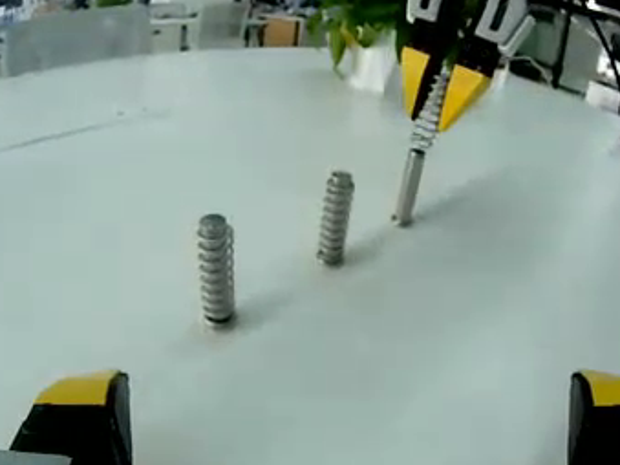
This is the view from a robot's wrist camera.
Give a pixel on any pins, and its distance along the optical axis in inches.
(216, 270), 6.6 inches
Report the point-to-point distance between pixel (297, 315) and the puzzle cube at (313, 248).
I don't see a puzzle cube.
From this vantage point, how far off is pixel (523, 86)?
Estimated at 47.6 inches.
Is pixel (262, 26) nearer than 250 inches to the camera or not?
Yes.
